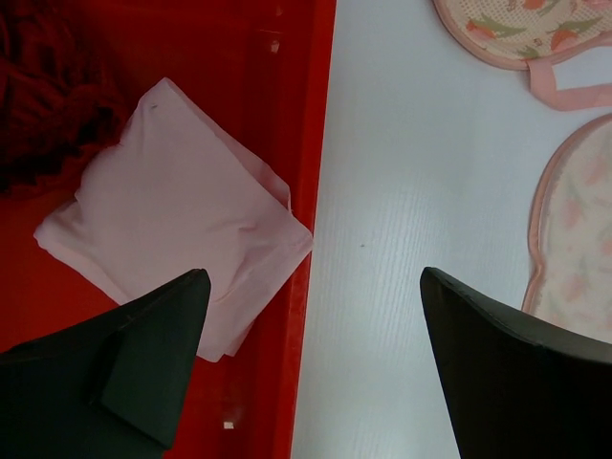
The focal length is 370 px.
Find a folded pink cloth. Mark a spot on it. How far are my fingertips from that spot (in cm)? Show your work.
Where the fingertips would meet: at (313, 278), depth ≈ 14.9 cm
Folded pink cloth: at (183, 201), depth ≈ 23.2 cm
Ahead = object depth - fingertip depth = 23.2 - 14.9 = 8.3 cm
Right of the fingertips ≈ -8.0 cm
Down from the fingertips ≈ -3.7 cm
Straight-line distance = sqrt(ahead^2 + right^2 + down^2) = sqrt(8.3^2 + (-8.0)^2 + (-3.7)^2) = 12.1 cm
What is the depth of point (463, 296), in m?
0.11
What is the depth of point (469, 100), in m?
0.33
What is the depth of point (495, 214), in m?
0.36
